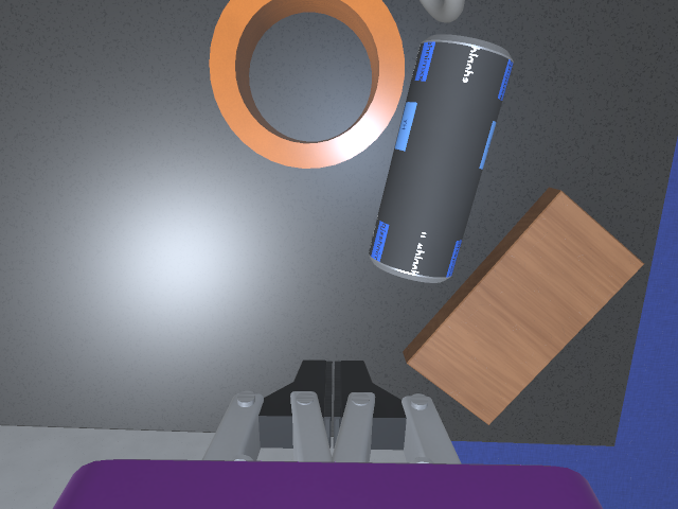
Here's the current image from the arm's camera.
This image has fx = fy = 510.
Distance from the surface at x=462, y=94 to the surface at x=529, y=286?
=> 5 inches
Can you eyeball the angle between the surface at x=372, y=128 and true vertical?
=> 90°
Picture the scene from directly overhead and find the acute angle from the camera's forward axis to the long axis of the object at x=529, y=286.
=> 43°
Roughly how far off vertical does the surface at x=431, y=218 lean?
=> 89°
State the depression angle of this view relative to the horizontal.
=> 76°
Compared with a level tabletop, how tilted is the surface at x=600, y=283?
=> 0°
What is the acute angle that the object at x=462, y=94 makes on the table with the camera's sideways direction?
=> 77°
